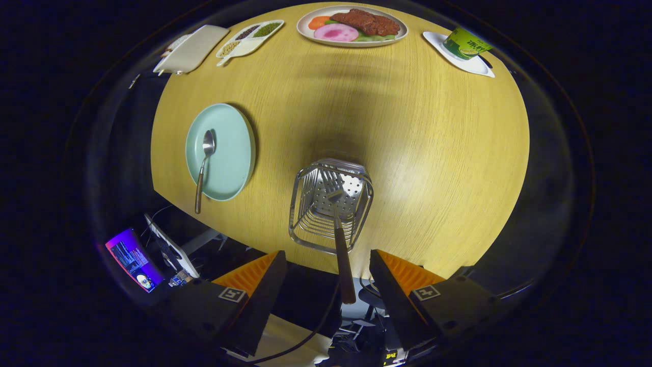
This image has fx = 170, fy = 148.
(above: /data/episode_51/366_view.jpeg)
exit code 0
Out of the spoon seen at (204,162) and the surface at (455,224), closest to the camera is the surface at (455,224).
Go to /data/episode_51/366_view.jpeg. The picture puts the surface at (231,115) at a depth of 235 mm.
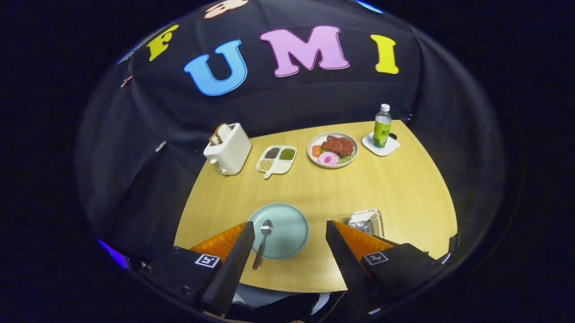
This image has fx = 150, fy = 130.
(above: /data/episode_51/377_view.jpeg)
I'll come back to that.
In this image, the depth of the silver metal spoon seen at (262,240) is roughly 371 mm.
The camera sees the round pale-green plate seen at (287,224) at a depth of 403 mm.
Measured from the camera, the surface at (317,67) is 515 mm away.
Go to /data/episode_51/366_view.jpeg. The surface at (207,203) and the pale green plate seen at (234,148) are 195 mm apart.
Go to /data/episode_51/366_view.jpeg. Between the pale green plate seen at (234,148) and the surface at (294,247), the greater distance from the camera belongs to the surface at (294,247).
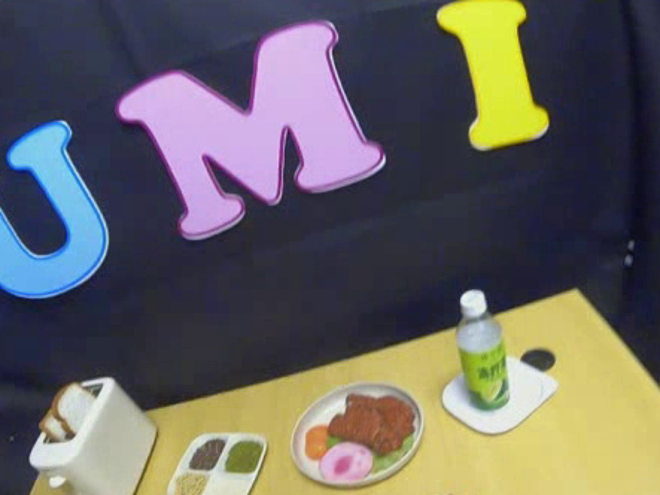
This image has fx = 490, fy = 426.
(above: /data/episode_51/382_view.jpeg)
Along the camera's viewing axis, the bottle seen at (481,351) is 573 mm out.
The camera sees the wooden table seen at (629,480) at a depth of 434 mm.
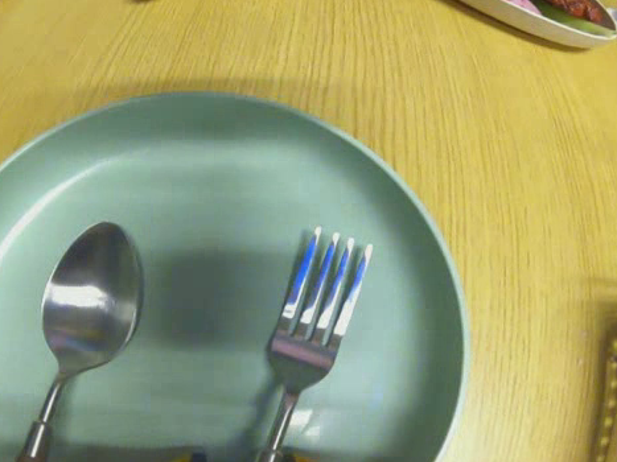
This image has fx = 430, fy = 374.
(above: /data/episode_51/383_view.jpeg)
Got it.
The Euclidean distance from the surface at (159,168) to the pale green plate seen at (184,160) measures 11 mm.
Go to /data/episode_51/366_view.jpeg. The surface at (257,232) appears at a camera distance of 321 mm.
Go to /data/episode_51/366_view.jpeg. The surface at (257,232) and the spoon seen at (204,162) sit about 206 mm from each other.
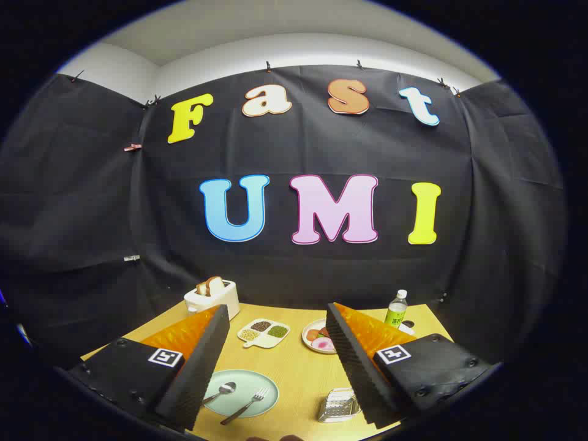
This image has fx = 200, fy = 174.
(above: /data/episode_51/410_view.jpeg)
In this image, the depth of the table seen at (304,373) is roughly 380 mm.
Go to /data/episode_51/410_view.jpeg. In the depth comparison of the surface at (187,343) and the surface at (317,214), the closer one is the surface at (187,343).
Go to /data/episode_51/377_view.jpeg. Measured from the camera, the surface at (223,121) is 738 mm away.
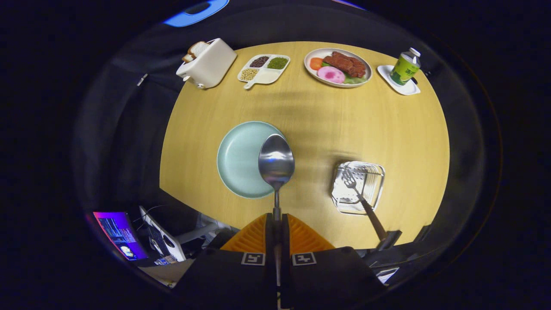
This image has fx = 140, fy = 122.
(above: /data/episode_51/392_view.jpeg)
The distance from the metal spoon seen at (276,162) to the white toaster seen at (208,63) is 465 mm.
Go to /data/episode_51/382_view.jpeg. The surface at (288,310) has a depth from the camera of 893 mm.
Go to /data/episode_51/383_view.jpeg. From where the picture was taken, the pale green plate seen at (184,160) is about 172 mm away.
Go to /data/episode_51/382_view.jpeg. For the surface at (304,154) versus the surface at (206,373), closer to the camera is the surface at (304,154).
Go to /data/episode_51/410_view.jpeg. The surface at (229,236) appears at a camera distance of 865 mm.
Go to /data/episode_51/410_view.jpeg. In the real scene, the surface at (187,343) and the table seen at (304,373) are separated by 504 mm, point to point.
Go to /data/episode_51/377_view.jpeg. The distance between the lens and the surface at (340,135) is 610 mm.
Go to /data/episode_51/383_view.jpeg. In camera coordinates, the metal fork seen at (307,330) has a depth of 149 mm.
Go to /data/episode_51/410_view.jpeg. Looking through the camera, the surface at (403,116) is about 771 mm away.
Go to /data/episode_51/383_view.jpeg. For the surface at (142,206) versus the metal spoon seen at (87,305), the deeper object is the surface at (142,206).
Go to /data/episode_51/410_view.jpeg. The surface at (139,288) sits 803 mm from the camera.
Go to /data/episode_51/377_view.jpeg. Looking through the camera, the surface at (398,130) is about 579 mm away.
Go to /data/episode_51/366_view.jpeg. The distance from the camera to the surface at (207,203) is 332 mm.
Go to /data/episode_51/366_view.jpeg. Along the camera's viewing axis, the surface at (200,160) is 282 mm out.
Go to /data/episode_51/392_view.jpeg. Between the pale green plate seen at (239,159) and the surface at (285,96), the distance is 230 mm.
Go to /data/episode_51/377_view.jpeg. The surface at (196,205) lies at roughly 539 mm from the camera.
